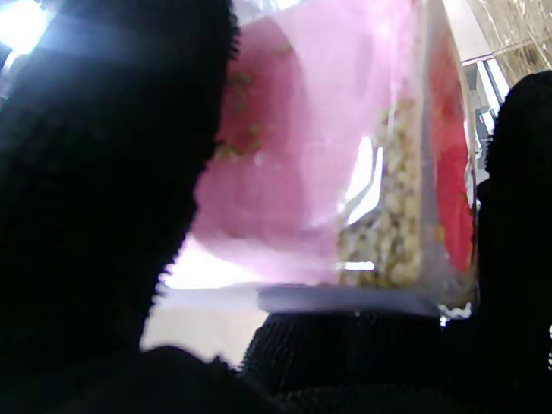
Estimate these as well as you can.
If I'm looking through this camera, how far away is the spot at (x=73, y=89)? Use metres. 0.053 m.
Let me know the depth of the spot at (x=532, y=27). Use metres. 0.379 m.
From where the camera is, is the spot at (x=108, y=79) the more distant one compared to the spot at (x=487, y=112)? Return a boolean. False
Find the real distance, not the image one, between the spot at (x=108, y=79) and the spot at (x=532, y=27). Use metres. 0.462 m.
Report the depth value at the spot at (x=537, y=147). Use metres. 0.082 m.
